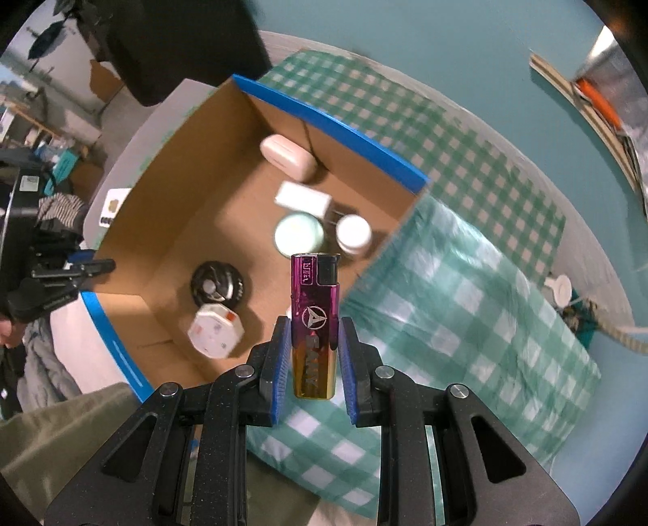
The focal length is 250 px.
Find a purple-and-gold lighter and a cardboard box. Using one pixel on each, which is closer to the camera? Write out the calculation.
Purple-and-gold lighter: at (314, 272), depth ≈ 11.5 cm
Cardboard box: at (201, 203), depth ≈ 30.3 cm
Depths: 11.5 < 30.3
Answer: purple-and-gold lighter
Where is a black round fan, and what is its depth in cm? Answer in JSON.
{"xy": [217, 282], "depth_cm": 25.6}
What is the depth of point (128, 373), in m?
0.177
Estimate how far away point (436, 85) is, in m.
0.547
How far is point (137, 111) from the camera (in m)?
1.367
